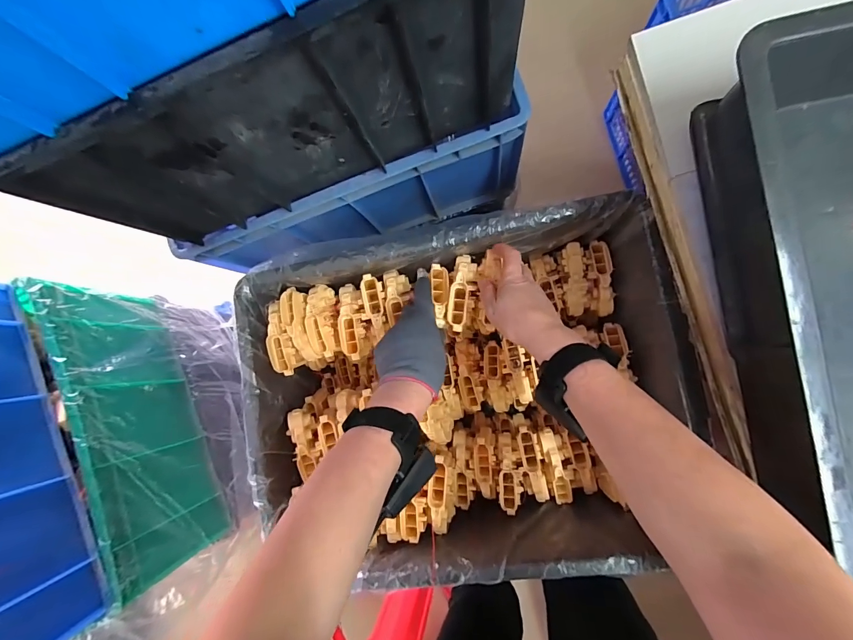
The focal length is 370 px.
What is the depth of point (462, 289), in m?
0.463
